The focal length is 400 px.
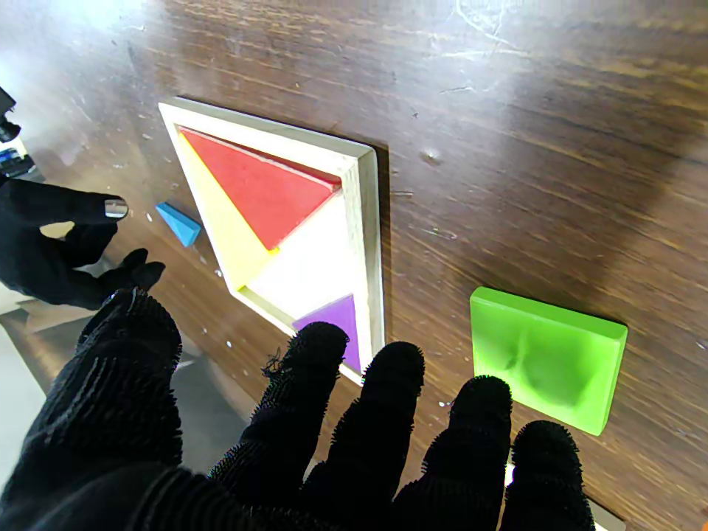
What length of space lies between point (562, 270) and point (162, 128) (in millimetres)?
267

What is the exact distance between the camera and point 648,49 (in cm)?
9.2

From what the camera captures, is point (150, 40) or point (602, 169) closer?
point (602, 169)

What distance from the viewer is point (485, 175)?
0.134 meters

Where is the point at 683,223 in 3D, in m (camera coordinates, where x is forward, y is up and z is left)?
(0.105, 0.010, -0.080)

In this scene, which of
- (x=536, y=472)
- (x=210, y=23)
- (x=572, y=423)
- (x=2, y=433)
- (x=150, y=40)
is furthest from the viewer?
(x=2, y=433)

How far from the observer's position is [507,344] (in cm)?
15.8

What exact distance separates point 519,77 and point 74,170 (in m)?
0.652

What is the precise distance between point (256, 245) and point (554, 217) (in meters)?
0.186

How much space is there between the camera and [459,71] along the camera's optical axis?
0.397ft

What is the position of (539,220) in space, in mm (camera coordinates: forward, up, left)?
(130, 14, -57)

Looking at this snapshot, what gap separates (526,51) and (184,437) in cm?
60.3

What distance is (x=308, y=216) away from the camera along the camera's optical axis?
20.1cm

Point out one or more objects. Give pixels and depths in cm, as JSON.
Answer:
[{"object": "glossy green square", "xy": [546, 357], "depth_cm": 14.9}]

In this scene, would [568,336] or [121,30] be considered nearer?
[568,336]

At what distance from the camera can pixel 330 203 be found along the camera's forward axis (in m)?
0.192

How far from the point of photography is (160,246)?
0.467 meters

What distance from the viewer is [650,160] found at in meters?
0.102
